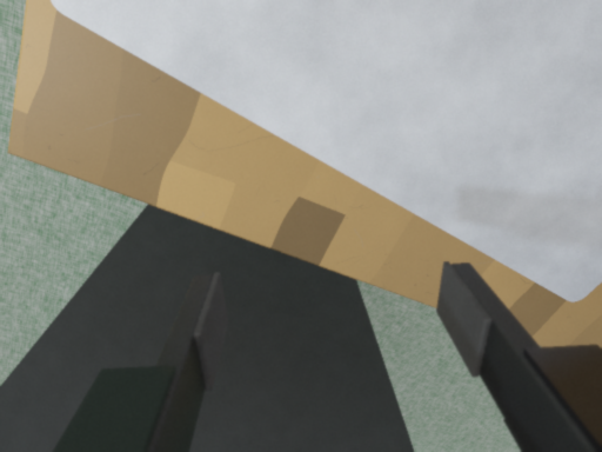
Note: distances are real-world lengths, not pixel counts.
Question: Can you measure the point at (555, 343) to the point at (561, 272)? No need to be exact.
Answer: 8 cm.

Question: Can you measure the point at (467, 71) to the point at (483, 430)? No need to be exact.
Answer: 202 cm.

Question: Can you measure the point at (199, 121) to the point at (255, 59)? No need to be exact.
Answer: 5 cm.

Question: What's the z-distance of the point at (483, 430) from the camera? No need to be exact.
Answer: 176 cm.

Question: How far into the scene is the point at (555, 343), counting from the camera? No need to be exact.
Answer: 34 cm.

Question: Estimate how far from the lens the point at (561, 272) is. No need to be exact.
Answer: 30 cm.

